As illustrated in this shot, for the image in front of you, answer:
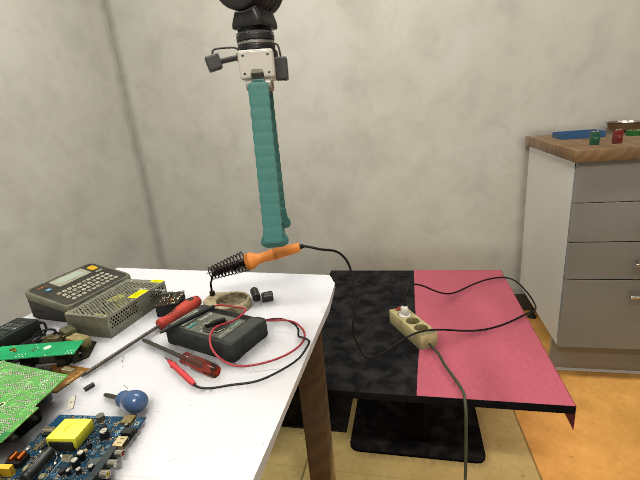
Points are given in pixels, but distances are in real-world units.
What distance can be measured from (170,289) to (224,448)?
1.723ft

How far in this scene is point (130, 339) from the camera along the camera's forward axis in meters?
0.709

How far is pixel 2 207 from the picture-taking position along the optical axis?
1.557 m

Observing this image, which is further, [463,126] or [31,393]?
[463,126]

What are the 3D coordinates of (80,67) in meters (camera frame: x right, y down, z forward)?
(-1.162, -0.837, 1.940)

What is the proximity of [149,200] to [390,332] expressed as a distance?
1.846m

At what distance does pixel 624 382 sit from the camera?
155.8 centimetres

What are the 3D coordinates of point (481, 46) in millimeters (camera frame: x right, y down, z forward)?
(731, -876, 1810)

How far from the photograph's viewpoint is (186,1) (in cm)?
201.1

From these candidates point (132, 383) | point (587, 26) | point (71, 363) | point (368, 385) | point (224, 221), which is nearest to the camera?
point (132, 383)

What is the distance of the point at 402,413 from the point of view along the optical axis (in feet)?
4.884

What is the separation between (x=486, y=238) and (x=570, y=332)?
2.157 ft

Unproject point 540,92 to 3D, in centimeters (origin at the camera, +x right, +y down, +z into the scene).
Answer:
(100.3, -67.1, 181.9)

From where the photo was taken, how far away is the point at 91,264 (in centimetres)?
94.2

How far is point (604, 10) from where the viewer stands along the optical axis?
167.8 cm

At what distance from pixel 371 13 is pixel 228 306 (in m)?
1.677

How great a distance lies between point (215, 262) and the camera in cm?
246.1

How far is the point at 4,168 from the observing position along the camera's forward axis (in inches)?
61.73

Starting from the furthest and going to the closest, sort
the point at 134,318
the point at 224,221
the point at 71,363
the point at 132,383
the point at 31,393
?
the point at 224,221
the point at 134,318
the point at 71,363
the point at 132,383
the point at 31,393

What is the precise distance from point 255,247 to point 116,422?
1883 millimetres

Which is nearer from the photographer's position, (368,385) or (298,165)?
(368,385)

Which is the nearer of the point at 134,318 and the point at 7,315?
the point at 134,318

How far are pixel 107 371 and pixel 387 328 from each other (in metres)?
0.756
